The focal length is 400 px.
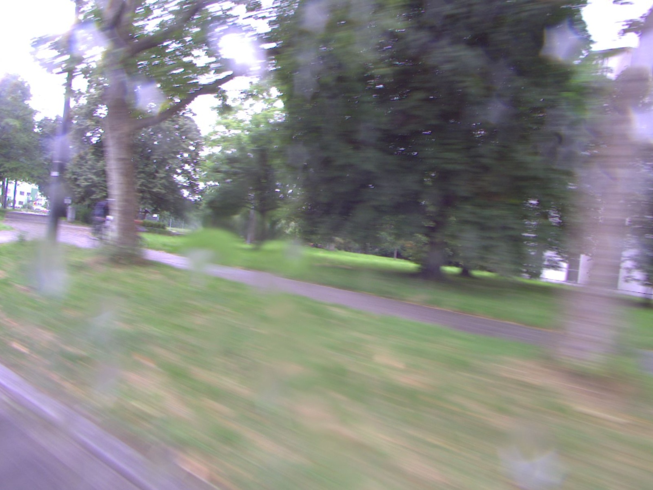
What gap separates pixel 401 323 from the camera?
634 centimetres

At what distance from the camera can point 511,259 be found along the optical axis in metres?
11.5

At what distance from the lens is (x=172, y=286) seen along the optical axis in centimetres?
797

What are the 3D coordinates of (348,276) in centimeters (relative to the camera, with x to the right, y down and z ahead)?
(69, 97, 1266)

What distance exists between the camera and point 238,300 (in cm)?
711

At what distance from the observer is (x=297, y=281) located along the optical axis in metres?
11.1

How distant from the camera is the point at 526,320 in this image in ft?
26.9

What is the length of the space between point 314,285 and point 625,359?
7828mm

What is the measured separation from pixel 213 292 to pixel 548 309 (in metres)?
8.36

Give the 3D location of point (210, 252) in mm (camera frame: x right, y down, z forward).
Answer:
(-4417, 283, 15567)

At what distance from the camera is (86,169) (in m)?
31.1

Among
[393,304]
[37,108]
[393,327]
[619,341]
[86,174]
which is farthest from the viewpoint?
[37,108]

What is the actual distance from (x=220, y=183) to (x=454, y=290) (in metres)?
12.9

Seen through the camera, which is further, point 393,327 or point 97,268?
point 97,268

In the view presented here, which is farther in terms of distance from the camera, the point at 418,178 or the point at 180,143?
the point at 180,143

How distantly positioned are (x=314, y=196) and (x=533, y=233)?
7.79 m

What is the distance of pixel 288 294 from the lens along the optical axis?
26.8 feet

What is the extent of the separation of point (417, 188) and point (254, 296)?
6446 mm

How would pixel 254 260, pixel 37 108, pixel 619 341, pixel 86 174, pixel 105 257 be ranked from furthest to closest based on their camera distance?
pixel 37 108
pixel 86 174
pixel 254 260
pixel 105 257
pixel 619 341

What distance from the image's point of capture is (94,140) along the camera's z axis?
36421 millimetres

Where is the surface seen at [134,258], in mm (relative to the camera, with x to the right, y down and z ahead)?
(-4583, 318, 9803)

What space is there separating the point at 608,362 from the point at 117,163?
9.92 metres

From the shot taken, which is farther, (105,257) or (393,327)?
(105,257)
